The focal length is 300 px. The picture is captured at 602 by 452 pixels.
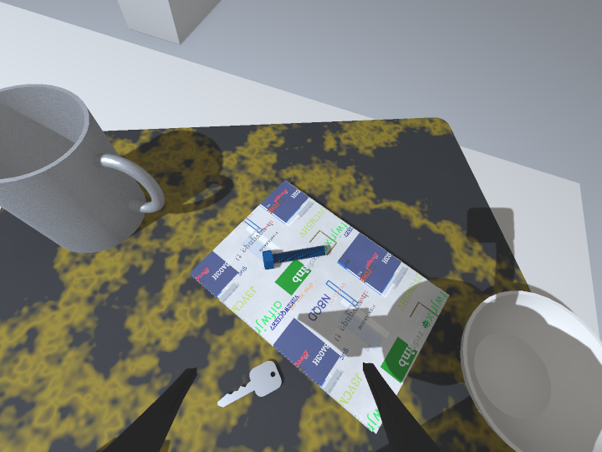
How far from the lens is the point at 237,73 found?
143.6 centimetres

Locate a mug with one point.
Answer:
(75, 181)

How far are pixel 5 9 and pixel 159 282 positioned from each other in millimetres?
489

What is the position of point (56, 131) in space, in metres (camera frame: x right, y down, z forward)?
(-0.208, -0.080, 0.259)

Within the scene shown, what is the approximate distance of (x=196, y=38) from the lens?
1529 mm

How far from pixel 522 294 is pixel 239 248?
0.250 m

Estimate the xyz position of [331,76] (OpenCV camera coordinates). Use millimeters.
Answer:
(149, -729, 1486)

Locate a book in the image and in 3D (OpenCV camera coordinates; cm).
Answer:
(324,298), at (2.1, 6.4, 27.0)

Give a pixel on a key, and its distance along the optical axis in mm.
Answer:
[256,383], 241 mm

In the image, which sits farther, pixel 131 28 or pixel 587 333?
pixel 131 28

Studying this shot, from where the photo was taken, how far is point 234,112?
0.381 meters

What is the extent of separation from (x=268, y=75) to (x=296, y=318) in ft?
4.712

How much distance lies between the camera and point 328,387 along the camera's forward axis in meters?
0.238

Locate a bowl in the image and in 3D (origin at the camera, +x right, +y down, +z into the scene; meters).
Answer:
[534,373], at (0.202, 0.128, 0.263)

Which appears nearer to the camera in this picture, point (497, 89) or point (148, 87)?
point (148, 87)

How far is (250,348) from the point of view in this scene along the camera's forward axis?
0.256 metres

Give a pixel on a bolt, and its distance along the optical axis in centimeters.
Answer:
[291,255], 27.3 centimeters

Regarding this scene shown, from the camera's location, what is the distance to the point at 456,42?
1.719m

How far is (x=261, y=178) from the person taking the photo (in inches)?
13.25

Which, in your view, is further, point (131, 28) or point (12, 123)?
point (131, 28)

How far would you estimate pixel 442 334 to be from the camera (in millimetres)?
276

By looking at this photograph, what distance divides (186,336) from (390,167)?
278mm
